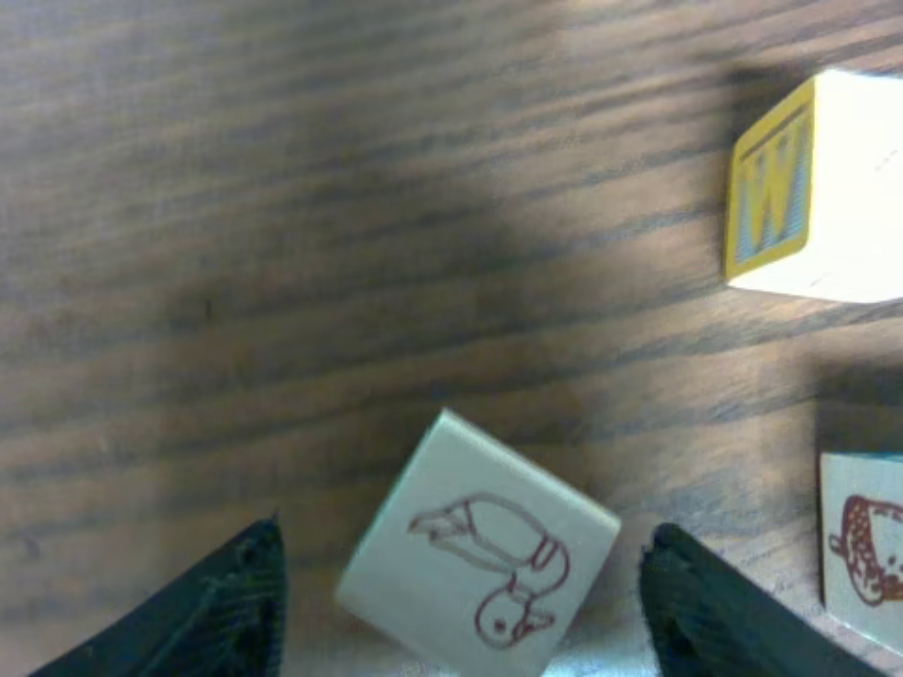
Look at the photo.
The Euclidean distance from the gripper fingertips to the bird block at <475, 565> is 12 mm.
